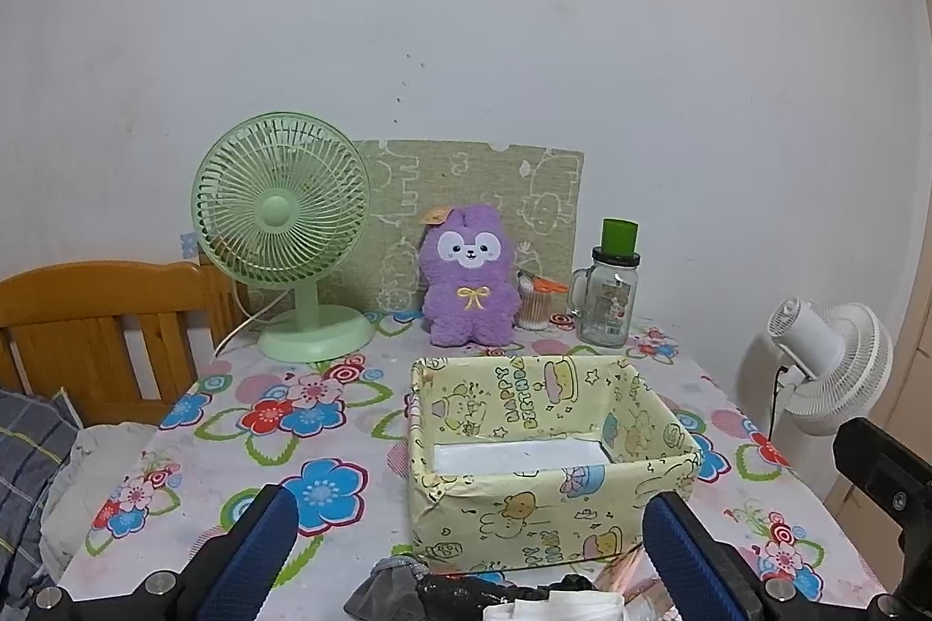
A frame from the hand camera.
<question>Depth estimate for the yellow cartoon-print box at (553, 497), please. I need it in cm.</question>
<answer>26.1</answer>
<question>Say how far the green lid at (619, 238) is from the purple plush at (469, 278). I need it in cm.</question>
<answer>22.0</answer>
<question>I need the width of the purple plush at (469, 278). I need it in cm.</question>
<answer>12.6</answer>
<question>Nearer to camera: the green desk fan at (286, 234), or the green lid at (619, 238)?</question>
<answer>green desk fan</answer>
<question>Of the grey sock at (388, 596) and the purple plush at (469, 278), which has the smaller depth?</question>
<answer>grey sock</answer>
